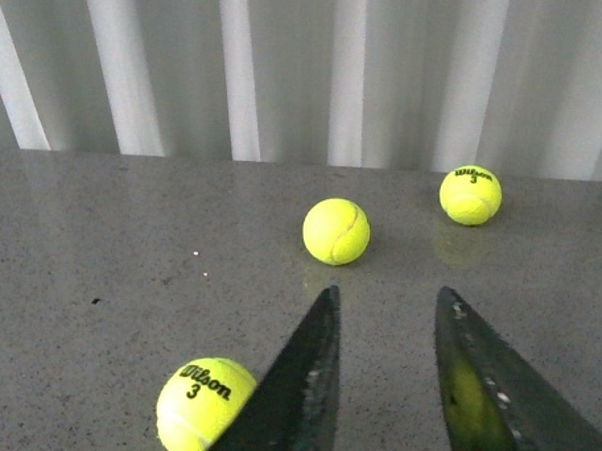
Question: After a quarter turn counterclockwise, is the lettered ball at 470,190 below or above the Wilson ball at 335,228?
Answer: above

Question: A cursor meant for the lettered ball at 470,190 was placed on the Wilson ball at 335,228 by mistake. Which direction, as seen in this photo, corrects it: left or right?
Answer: right

